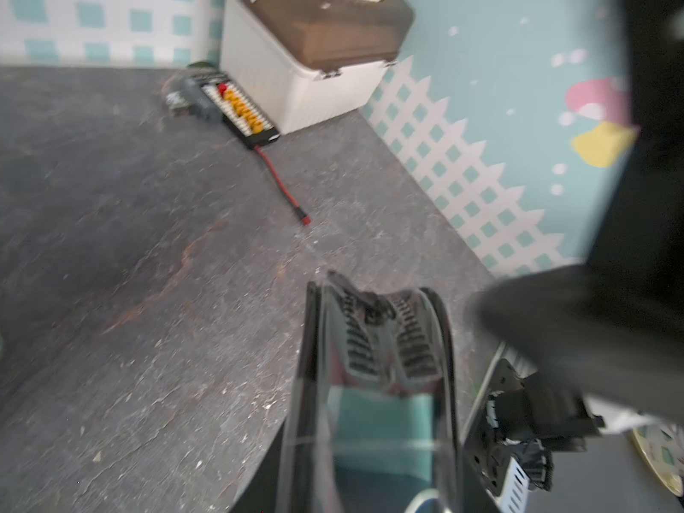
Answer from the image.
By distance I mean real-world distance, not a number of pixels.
**Question:** How far is the spot at [90, 174] from the spot at [470, 279]?
**Answer:** About 24.8 in

**Question:** What's the depth of the spot at [470, 279] in this frame?
**Answer:** About 23.4 in

**Question:** Let me know the depth of the spot at [221, 83].
**Answer:** About 19.7 in

**Question:** Tell me the distance between the spot at [467, 187] and the spot at [528, 136].
**Answer:** About 6.0 in

**Question:** Give me the range from the camera to the spot at [518, 204].
**Answer:** About 23.1 in

**Question:** in the picture how much farther away the spot at [528, 136] is than the spot at [90, 174]
**Answer:** About 7.0 in

